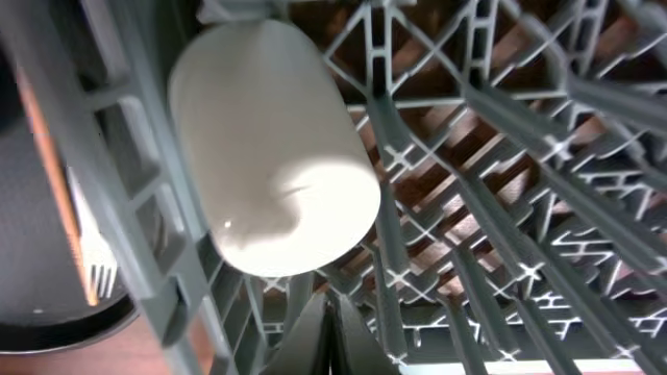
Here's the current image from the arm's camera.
Along where the gripper points, the separation between its tips and the white fork at x=100, y=266 is 0.13 m.
The left/right displacement of the white fork at x=100, y=266 relative to the tool tip is 0.18 m left.
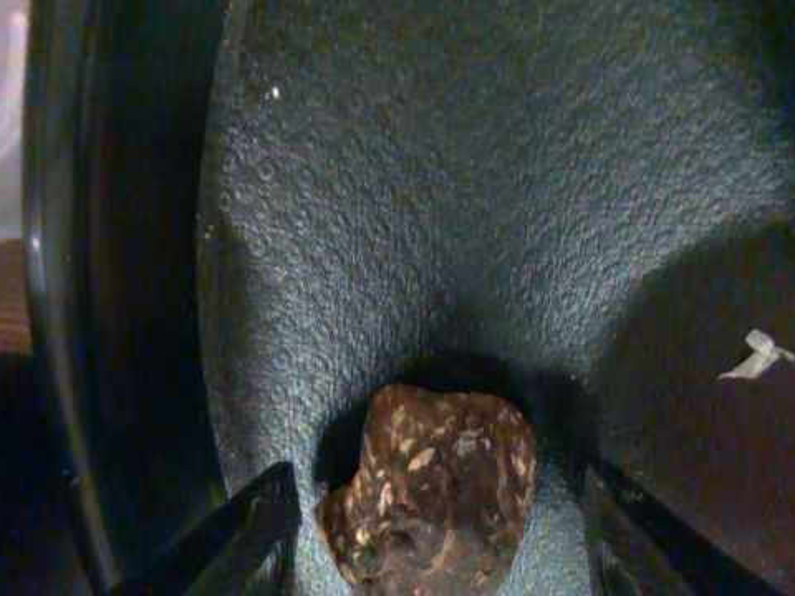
Along where the gripper points, the separation between its tips and the small white scrap at x=769, y=353 is 0.01 m.
The left/right displacement of the small white scrap at x=769, y=353 relative to the tool tip is 0.06 m right.
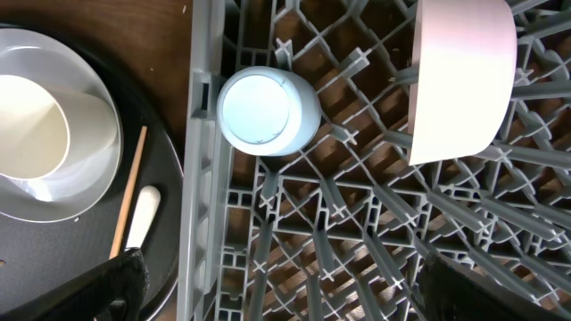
Along where the gripper points, the separation between its tips and the dark round tray at x=50, y=251 is 0.18 m.
The left/right displacement of the wooden chopstick at x=128, y=197 relative to the tool tip is 0.16 m left.
